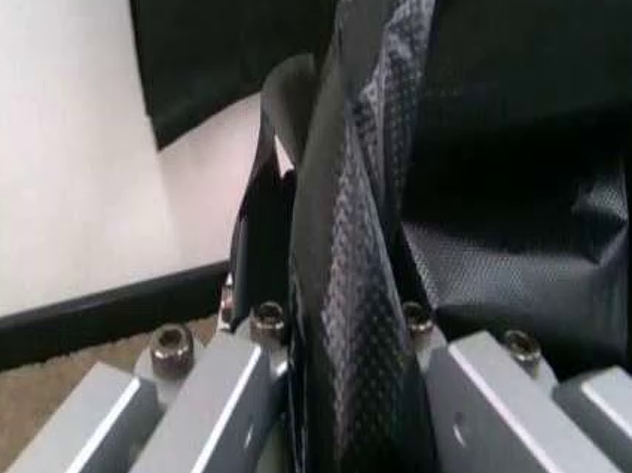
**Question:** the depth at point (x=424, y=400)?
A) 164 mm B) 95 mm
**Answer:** B

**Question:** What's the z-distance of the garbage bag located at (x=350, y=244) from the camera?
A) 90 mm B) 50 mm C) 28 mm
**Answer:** A

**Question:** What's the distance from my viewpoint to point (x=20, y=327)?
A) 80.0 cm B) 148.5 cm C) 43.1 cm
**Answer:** C

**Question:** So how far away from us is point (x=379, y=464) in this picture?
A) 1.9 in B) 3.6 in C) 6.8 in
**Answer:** B

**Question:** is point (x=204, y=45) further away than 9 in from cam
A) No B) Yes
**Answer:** B

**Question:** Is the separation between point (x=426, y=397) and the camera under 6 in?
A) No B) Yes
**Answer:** B

